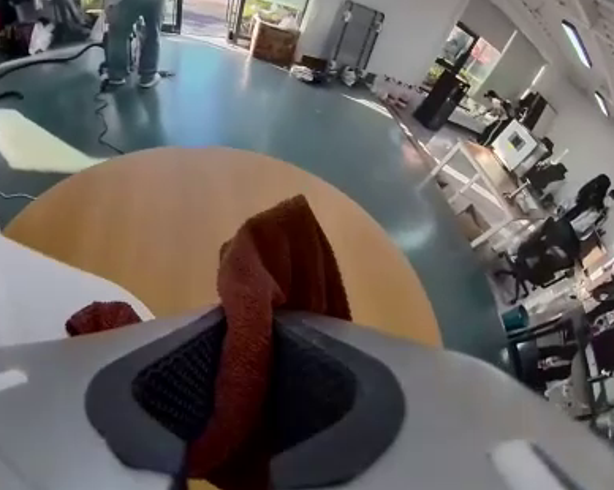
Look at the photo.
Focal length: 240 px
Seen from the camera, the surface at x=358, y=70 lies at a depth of 290cm.
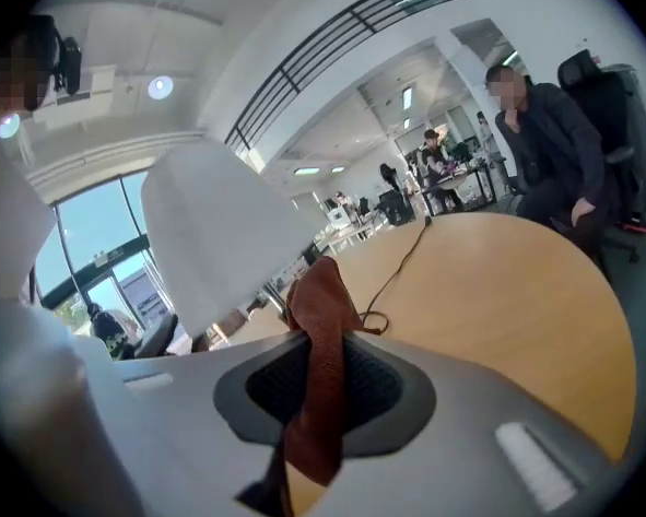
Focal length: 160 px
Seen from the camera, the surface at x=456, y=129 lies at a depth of 373cm.
